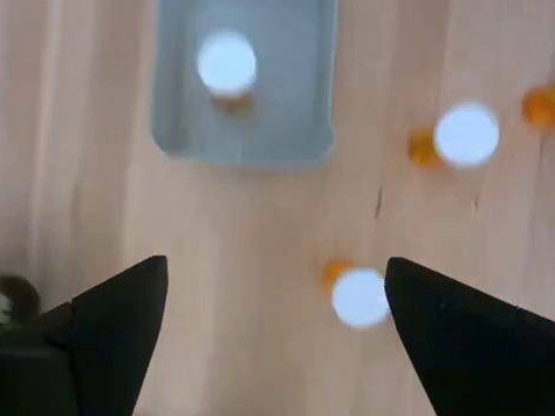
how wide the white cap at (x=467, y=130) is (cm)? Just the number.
4.9

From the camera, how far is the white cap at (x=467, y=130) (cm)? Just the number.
29.4

